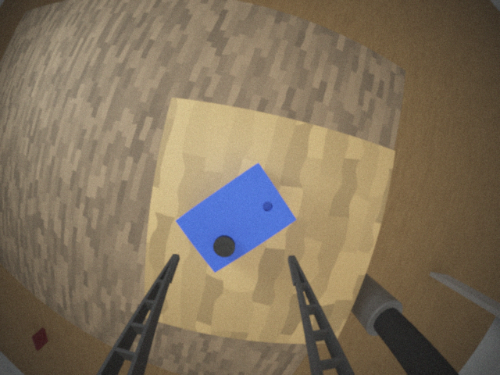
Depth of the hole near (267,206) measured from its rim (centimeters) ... 1.0
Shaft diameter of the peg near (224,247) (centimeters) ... 2.5
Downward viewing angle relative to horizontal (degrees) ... 85
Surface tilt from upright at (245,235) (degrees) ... 90
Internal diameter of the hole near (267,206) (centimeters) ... 1.1
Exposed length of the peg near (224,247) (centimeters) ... 0.7
